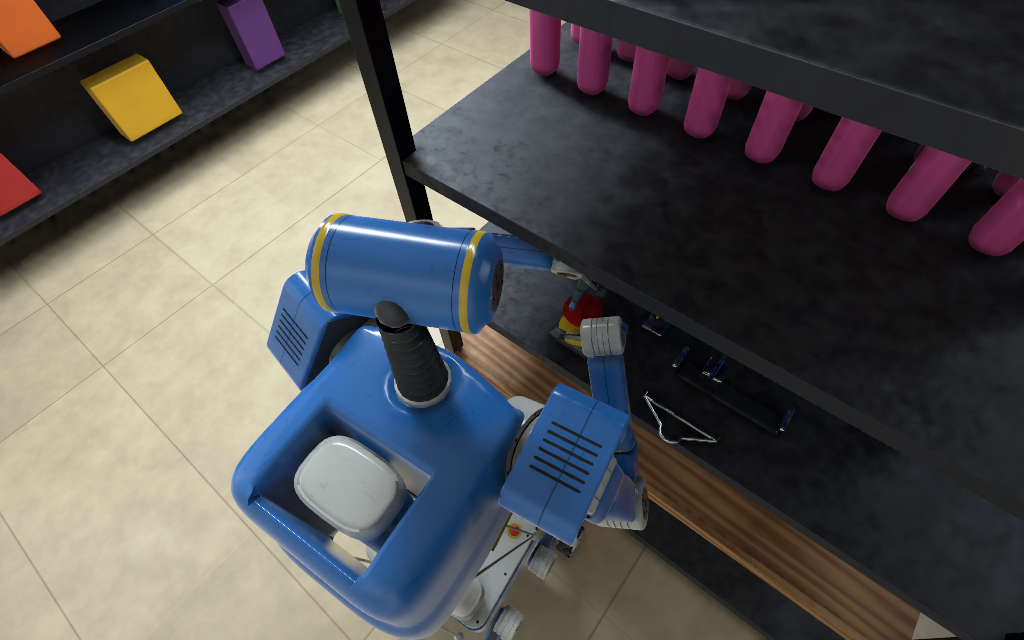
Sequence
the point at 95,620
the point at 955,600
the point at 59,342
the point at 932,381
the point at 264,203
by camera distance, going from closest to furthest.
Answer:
the point at 932,381, the point at 955,600, the point at 95,620, the point at 59,342, the point at 264,203

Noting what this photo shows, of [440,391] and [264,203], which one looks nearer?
[440,391]

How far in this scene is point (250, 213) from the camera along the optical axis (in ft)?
9.734

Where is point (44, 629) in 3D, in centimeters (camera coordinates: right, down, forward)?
(-166.3, 110.1, 183.6)

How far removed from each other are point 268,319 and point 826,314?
2.409 m

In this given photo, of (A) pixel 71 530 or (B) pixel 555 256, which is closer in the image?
(B) pixel 555 256

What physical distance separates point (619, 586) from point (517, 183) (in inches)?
58.48

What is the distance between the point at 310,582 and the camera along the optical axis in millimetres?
1881

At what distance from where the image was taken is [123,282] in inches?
107.16

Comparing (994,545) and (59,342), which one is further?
(59,342)

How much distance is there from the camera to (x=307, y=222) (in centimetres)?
290.5

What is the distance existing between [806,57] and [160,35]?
3.575 metres

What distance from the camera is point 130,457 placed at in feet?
7.151

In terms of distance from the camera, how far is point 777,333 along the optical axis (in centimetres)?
84.9

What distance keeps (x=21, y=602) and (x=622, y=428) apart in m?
2.470

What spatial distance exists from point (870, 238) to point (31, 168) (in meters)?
3.757

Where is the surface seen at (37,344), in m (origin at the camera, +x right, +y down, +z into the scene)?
(-2.322, 0.120, 2.526)

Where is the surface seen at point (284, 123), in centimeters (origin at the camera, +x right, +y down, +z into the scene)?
(-151.1, -130.5, 342.8)

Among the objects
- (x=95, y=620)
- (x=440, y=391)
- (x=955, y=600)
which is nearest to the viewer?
(x=440, y=391)

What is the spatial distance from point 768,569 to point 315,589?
1512 millimetres

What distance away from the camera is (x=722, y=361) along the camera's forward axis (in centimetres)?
122.6

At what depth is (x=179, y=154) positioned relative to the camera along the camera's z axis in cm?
329.8

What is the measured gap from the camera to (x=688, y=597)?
1.798 m
